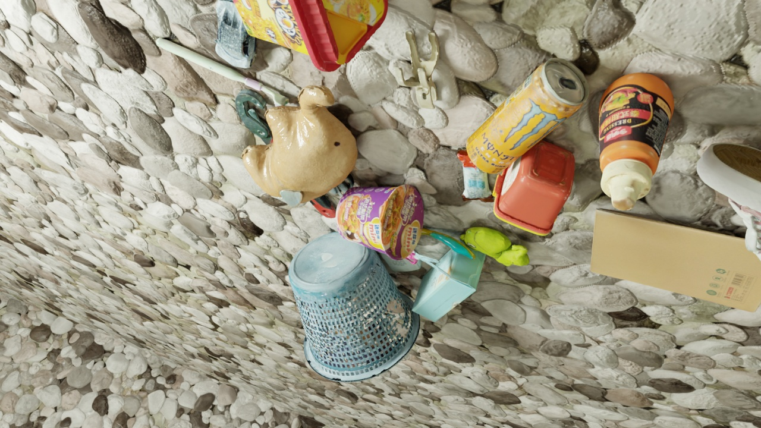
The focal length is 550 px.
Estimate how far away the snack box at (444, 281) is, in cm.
91.6
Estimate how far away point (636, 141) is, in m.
0.473
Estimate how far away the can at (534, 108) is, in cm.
58.9
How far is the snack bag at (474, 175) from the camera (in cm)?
71.5
